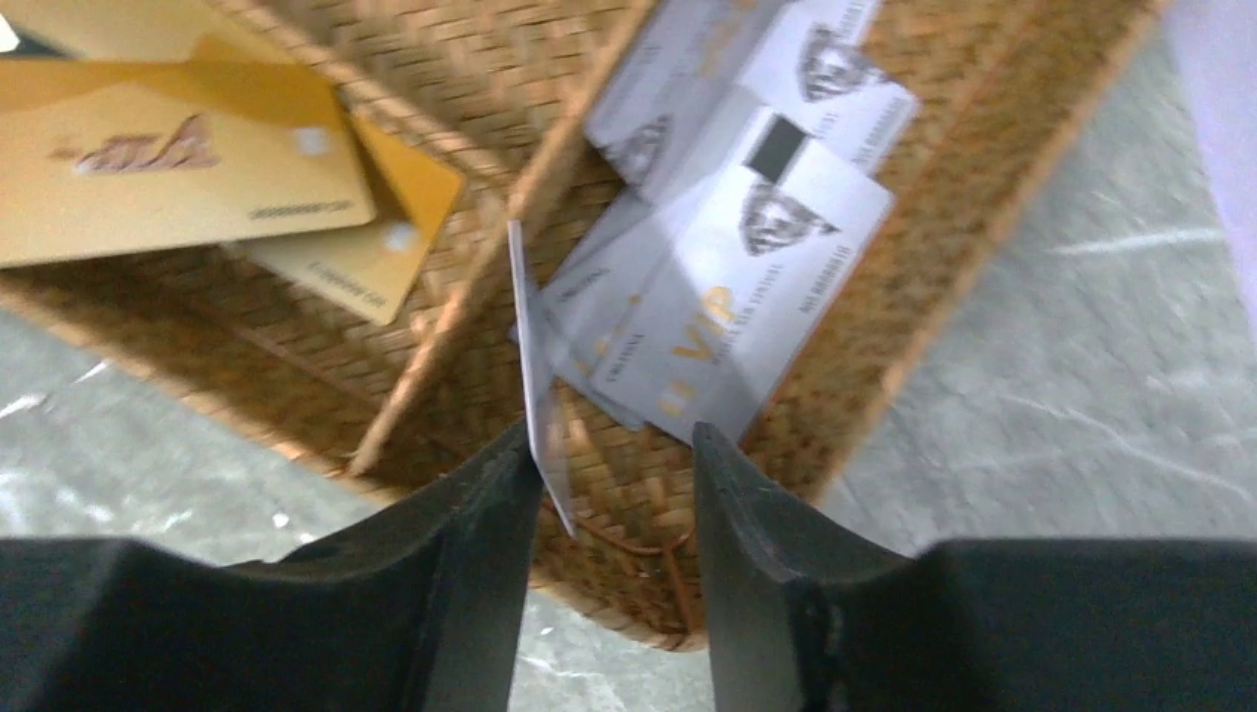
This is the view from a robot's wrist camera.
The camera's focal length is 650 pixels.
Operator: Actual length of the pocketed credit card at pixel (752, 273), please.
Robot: I'd say 4.1 inches.
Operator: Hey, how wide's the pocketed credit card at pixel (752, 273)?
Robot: Best guess: 2.1 inches.
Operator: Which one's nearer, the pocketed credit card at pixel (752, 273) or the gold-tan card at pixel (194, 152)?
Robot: The gold-tan card sits closer.
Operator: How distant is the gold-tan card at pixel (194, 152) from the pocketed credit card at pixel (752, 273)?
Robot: Roughly 6.3 inches in a straight line.
